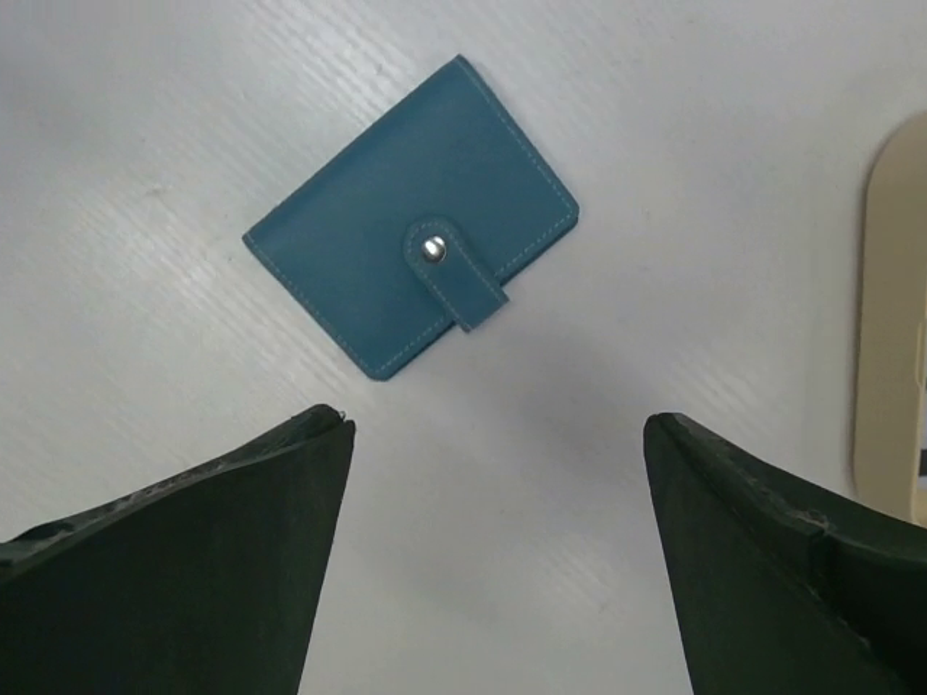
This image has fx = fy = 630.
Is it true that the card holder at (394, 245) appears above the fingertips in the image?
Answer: yes
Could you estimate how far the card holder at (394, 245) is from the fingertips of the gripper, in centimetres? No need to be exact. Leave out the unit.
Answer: 11
